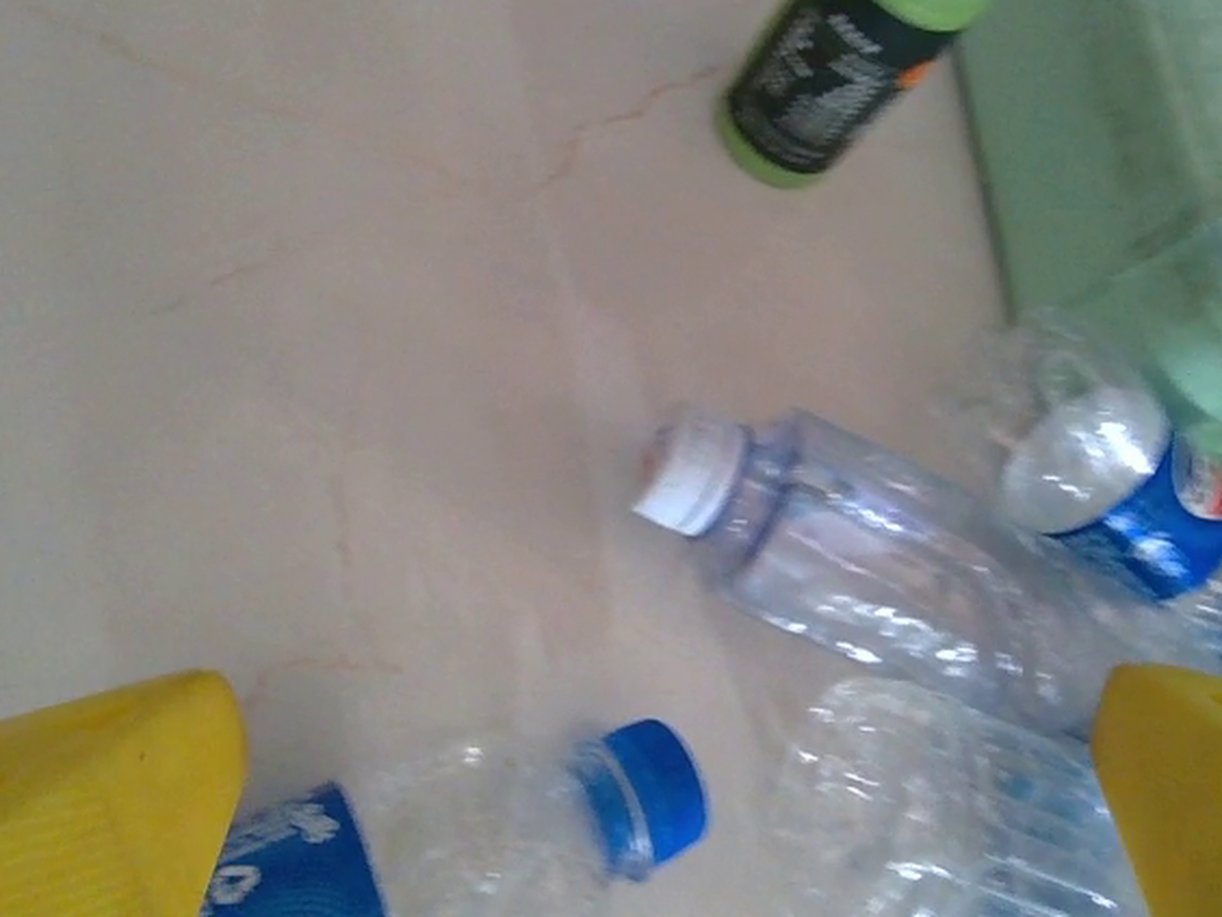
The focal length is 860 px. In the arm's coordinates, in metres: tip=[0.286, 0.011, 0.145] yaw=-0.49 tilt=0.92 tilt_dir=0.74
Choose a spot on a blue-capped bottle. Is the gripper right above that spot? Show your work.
Blue-capped bottle: pixel (488, 829)
Spot straight below the gripper: (450, 734)
Error right in the picture ≈ 0.010 m
Error up in the picture ≈ -0.021 m
Picture right, in the arm's axes = (cos(yaw), sin(yaw)) = (cos(-0.49), sin(-0.49)) = (0.882, -0.471)
Picture up, in the arm's axes = (-sin(yaw), cos(yaw)) = (0.471, 0.882)
Move = error right × picture right + error up × picture up = 0.010 × (0.882, -0.471) + (-0.021) × (0.471, 0.882) = (-0.001, -0.023) m
New position = tip + move = (0.286, 0.011) + (-0.001, -0.023) = (0.285, -0.012) m
Length of the move = √((-0.001)² + (-0.023)²) = 0.023 m
Lined up (within 0.02 m)? 0.023 ≥ 0.02, so no
